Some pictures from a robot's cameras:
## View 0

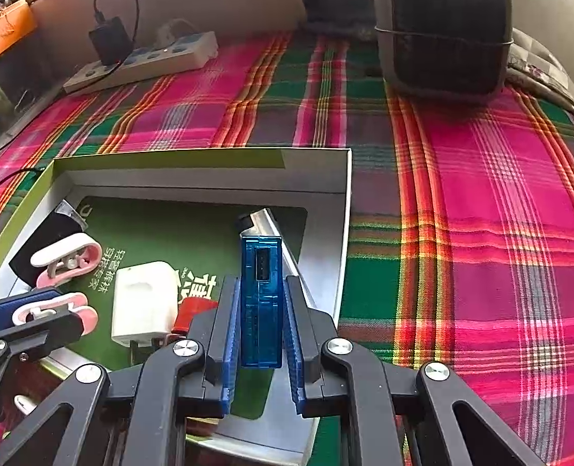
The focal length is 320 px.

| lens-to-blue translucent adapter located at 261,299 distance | 12 cm |
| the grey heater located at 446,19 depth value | 18 cm |
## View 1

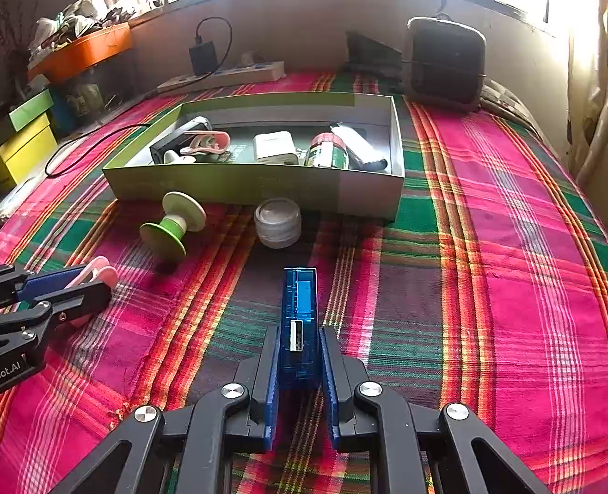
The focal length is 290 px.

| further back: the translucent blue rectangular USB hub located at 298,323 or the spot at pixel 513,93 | the spot at pixel 513,93 |
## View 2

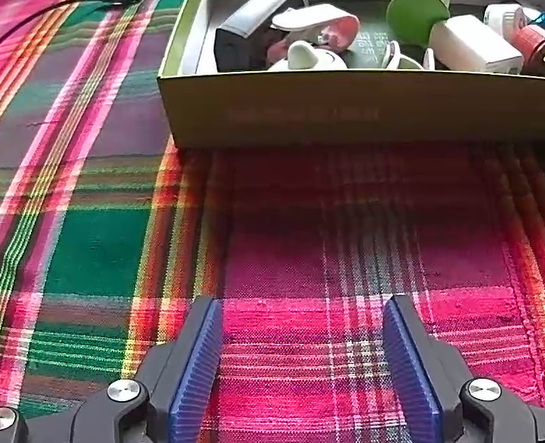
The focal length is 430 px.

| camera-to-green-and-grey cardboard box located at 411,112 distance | 15 cm |
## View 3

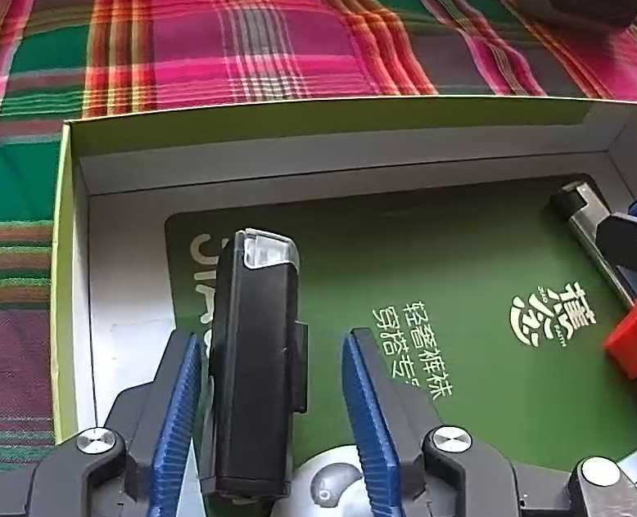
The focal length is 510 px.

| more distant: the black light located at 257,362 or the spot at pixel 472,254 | the spot at pixel 472,254 |
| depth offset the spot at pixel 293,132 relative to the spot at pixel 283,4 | -8 cm |
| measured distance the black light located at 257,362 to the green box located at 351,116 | 9 cm |
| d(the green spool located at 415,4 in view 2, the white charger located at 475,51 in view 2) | 4 cm |
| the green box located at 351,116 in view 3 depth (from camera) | 16 cm |
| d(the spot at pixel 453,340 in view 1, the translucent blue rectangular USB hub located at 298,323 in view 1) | 8 cm |
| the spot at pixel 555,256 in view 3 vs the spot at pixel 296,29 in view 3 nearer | the spot at pixel 555,256 in view 3 |
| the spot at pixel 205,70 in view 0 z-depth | 34 cm |
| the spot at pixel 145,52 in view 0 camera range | 37 cm |
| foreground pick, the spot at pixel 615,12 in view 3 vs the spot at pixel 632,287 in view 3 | the spot at pixel 632,287 in view 3 |
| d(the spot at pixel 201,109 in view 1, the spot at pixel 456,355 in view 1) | 34 cm |
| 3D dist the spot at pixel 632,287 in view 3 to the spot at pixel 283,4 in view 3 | 21 cm |
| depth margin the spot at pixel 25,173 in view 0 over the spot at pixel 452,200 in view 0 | 10 cm |
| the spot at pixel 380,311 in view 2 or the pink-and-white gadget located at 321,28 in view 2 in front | the spot at pixel 380,311 in view 2 |
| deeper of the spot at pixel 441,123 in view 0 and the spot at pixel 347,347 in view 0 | the spot at pixel 441,123 in view 0 |
